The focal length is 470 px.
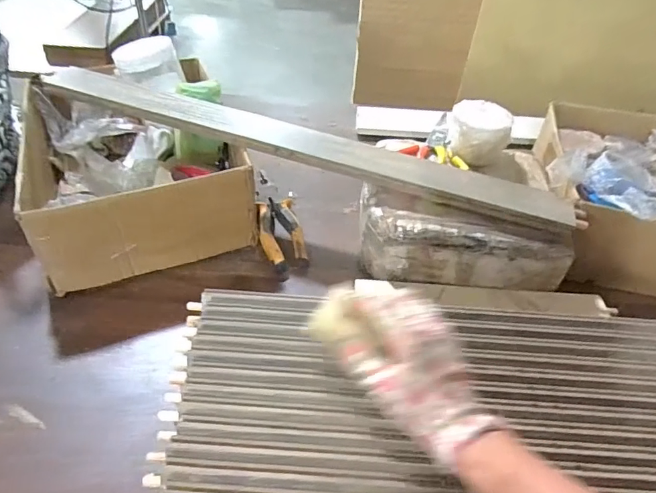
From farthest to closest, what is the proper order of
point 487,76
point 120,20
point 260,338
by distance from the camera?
point 120,20 > point 487,76 > point 260,338

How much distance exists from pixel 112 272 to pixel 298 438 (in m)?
0.306

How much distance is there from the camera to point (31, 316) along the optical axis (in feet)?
1.723

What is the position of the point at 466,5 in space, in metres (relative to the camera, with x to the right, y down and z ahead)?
(0.258, -0.446, 0.868)

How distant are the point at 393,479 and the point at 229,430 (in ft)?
0.460

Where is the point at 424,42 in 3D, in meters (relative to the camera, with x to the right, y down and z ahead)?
(0.194, -0.412, 0.946)

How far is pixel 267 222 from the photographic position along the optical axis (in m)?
0.622

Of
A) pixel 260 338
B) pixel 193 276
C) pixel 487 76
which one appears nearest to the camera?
pixel 260 338

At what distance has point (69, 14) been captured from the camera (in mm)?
2372

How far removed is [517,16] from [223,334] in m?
0.792

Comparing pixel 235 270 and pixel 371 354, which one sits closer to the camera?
pixel 371 354

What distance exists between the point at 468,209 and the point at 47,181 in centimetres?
53.9

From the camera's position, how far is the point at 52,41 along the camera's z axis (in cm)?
234.6

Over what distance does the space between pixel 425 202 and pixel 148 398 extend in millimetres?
357

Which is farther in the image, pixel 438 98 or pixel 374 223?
pixel 438 98

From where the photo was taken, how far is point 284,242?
62.2cm

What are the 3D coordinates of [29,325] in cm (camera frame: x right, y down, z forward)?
(-33.0, 8.7, 51.7)

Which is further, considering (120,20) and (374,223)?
(120,20)

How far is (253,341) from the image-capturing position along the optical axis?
46.2 centimetres

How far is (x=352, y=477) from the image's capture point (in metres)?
0.378

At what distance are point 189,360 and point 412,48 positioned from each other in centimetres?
79.4

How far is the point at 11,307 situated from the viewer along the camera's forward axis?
0.531 meters

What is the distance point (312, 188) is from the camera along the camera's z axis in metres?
0.703
